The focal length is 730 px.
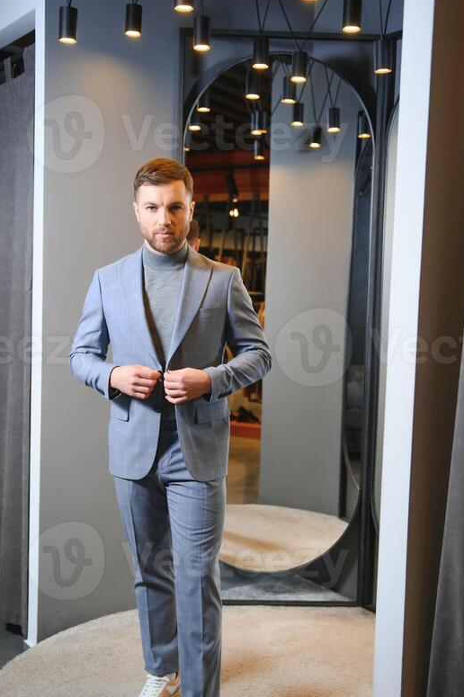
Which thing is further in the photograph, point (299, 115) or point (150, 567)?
point (299, 115)

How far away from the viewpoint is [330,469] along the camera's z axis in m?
3.02

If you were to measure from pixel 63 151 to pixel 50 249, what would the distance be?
14.6 inches

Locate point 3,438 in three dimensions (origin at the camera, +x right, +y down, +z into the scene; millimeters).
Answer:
(-979, 385, 3125)

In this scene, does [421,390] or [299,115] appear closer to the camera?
[421,390]

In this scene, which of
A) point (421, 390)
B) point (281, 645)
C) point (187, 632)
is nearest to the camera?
point (421, 390)

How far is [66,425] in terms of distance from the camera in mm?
2821

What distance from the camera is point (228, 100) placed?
9.56ft

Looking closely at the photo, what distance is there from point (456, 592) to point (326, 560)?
5.80 feet

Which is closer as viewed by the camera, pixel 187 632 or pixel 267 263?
pixel 187 632

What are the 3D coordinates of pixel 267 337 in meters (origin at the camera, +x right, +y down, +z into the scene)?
(0.14, -0.04, 2.99)

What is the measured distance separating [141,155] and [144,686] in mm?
1914

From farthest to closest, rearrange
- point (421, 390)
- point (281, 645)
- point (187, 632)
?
point (281, 645) > point (187, 632) > point (421, 390)

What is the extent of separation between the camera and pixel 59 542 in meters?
2.82

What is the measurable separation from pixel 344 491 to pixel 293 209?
1178 mm

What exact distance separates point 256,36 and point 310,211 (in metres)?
0.70

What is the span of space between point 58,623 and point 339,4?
8.86 feet

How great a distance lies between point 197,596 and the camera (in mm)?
1959

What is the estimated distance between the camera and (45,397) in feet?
9.15

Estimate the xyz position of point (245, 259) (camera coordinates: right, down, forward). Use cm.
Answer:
(6, -35, 290)

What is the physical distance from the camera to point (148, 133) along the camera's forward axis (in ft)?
9.46

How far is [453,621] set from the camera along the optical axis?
4.49ft

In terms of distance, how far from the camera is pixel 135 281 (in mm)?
2084
